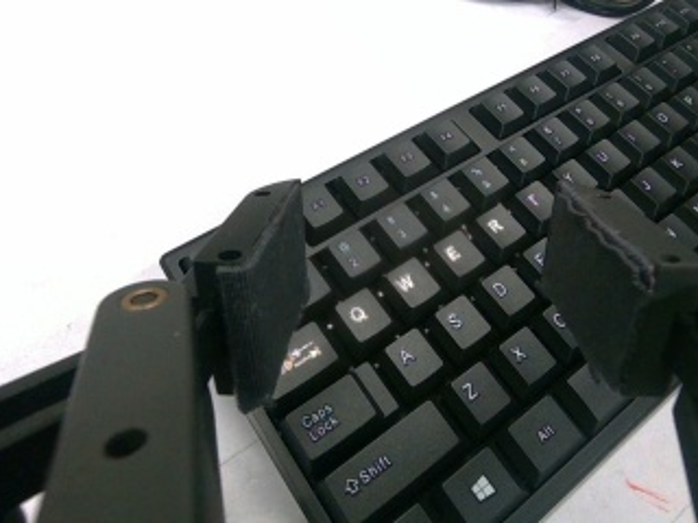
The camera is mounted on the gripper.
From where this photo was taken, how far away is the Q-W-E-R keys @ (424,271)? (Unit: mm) 149 mm
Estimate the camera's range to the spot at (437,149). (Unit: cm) 17.3 cm
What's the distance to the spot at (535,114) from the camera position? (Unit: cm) 18.3 cm
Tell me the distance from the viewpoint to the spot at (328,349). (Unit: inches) 5.4 in
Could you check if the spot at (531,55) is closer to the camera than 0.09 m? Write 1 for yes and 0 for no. 0
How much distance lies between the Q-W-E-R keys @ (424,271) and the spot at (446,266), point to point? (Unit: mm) 7 mm
